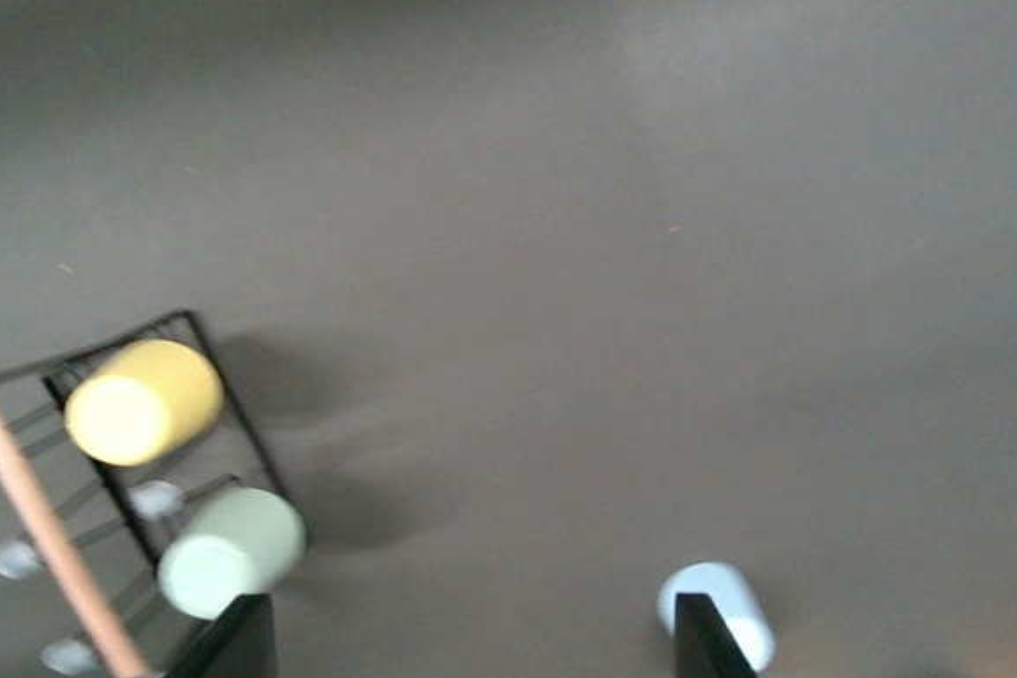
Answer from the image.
The width across the yellow cup works out to 7 centimeters.
Looking through the camera, the yellow cup is about 43 centimeters away.
